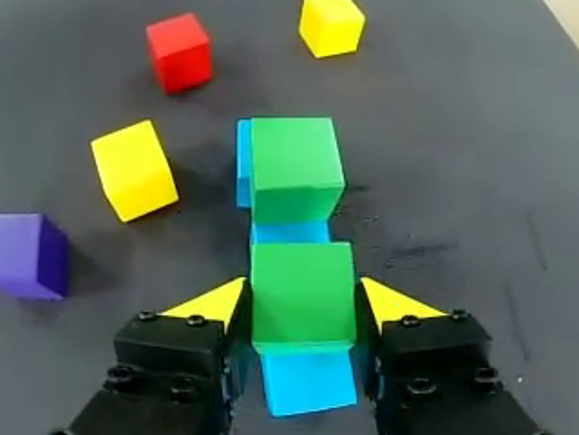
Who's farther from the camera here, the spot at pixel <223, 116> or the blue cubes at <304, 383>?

the spot at pixel <223, 116>

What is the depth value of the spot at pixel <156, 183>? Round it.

16 centimeters

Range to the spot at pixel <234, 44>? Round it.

23 centimeters

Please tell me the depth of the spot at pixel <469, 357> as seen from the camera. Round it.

7 centimeters

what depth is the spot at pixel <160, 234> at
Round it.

17 centimeters

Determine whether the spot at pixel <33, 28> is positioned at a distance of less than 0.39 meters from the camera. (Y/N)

Y

